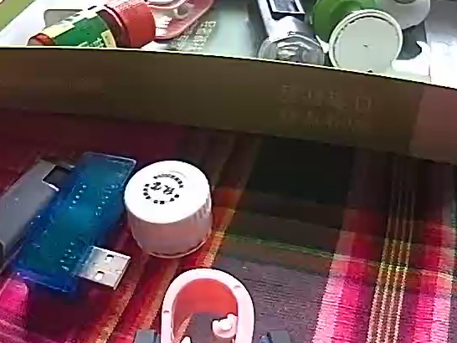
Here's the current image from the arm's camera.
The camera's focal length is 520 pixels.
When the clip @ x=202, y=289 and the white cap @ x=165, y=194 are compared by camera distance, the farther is the white cap.
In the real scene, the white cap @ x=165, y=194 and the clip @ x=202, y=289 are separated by 4.6cm, point to point.
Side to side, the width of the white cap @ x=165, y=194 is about 2.6cm.
